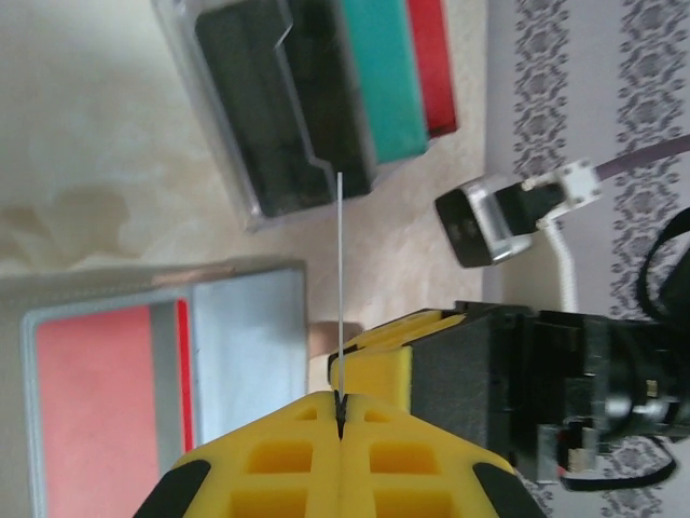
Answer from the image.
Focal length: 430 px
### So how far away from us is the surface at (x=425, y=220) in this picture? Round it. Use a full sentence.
Measured from the camera, the surface at (x=425, y=220) is 42 cm away.

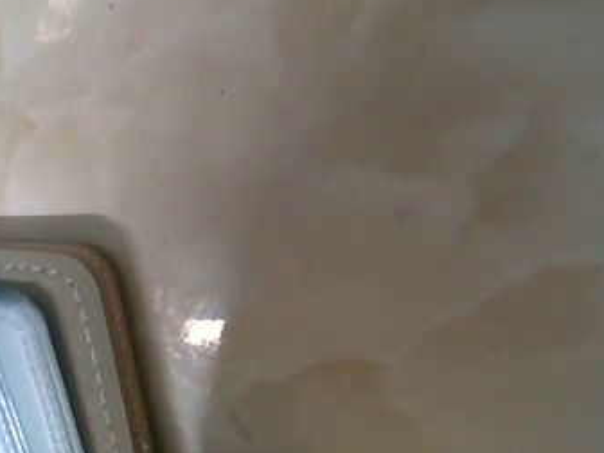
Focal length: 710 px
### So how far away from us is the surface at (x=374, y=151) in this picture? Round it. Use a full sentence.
Measured from the camera, the surface at (x=374, y=151) is 7 cm away.

